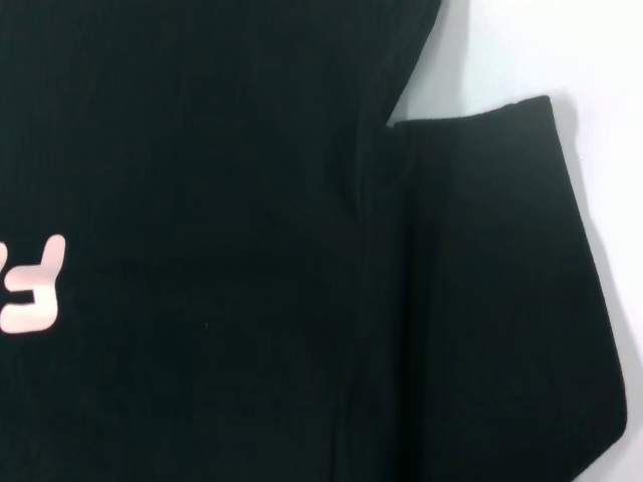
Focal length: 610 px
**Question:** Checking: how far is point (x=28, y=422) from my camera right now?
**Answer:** Estimated at 270 mm.

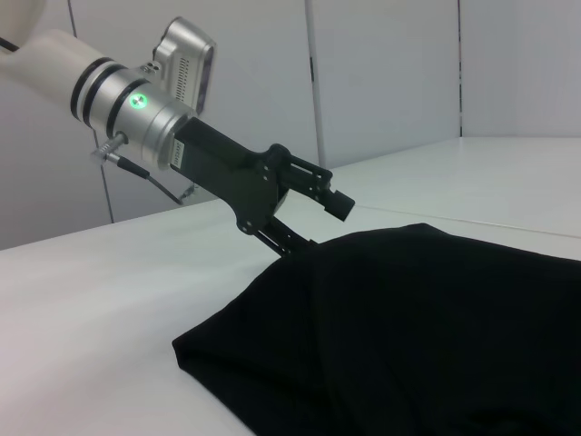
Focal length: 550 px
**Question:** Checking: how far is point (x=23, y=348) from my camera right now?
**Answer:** Estimated at 415 mm.

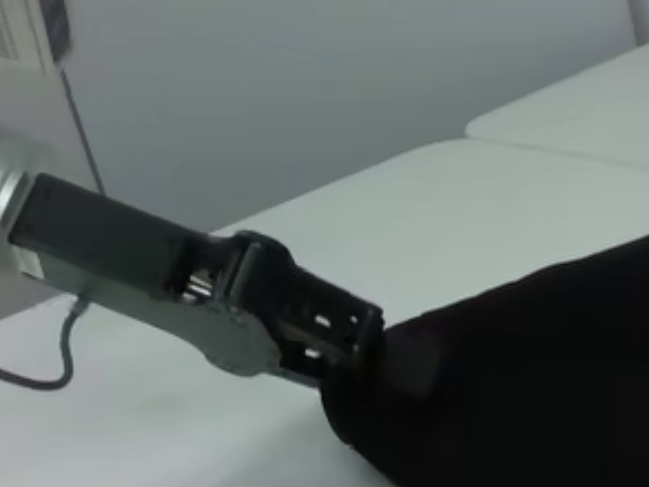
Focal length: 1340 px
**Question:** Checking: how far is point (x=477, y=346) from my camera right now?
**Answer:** Estimated at 517 mm.

